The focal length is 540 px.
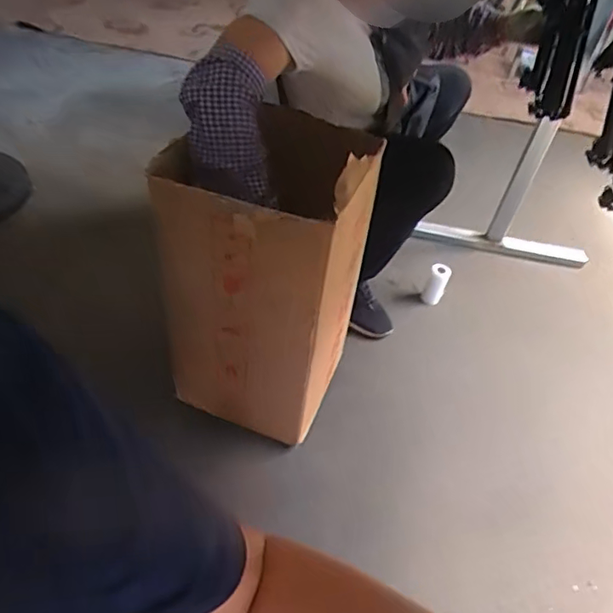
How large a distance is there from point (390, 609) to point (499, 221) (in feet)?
4.65

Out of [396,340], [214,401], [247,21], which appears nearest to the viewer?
[247,21]

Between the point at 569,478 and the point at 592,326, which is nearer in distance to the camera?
the point at 569,478

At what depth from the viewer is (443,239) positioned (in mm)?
1585

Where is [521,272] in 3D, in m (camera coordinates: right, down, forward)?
(0.651, -0.102, 1.624)

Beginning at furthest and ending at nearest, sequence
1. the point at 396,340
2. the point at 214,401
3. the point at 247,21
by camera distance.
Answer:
the point at 396,340
the point at 214,401
the point at 247,21

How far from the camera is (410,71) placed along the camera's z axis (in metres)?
1.05

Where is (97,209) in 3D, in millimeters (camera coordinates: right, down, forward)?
(-596, -278, 1529)

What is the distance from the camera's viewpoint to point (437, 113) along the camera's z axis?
129.4cm

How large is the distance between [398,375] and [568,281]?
678 mm

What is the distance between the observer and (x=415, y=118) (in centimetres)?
127.9

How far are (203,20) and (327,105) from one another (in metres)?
1.51

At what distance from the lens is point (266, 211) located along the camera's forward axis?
0.71 meters

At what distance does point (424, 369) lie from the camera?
1.38 metres

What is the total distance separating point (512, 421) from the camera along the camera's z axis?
1.28 meters

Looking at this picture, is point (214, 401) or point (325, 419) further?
point (325, 419)

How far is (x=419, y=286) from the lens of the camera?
1.44m

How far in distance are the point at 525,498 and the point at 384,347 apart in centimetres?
48.1

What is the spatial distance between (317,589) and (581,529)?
99.3 centimetres

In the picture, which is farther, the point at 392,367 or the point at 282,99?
the point at 392,367

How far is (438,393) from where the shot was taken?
52.68 inches

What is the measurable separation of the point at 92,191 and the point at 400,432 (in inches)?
42.35

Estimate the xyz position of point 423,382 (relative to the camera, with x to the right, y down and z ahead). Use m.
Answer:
(0.297, 0.193, 1.360)
